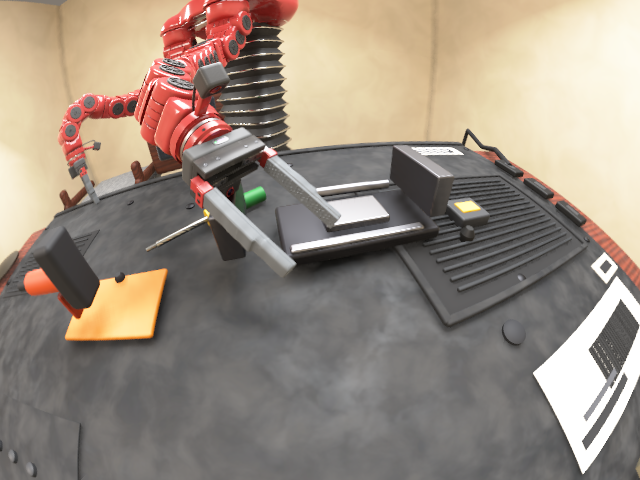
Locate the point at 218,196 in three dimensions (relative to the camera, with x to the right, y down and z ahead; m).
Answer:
(-0.088, -0.038, 0.198)

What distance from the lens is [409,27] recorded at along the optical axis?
5.683ft

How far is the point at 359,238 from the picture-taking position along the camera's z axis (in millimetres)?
297

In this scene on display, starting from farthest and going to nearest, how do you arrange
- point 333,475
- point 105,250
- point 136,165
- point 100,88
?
point 100,88 > point 136,165 > point 105,250 > point 333,475

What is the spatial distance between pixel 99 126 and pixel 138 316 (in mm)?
2720

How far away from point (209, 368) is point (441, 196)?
327 millimetres

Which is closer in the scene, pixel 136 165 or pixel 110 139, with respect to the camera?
pixel 136 165

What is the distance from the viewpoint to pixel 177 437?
0.143m

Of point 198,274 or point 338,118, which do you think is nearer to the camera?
point 198,274

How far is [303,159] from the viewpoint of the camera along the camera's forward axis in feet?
1.981

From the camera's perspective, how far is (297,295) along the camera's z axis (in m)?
0.276

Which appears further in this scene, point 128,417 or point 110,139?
point 110,139

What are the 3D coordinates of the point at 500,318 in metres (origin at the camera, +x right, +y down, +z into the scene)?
(0.214, 0.093, 0.227)

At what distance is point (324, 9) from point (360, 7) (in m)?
0.355

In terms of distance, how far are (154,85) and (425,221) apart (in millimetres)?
400

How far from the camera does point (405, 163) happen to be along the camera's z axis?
1.075 ft

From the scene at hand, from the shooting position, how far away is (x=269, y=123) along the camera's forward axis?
934 mm

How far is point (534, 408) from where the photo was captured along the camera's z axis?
136 mm

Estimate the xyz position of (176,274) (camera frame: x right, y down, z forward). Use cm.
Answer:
(-20.2, 4.9, 30.4)

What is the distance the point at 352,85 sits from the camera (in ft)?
6.807

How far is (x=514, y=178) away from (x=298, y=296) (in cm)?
67.9

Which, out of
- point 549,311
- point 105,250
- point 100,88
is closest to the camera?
point 549,311

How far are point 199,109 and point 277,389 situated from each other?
0.271m
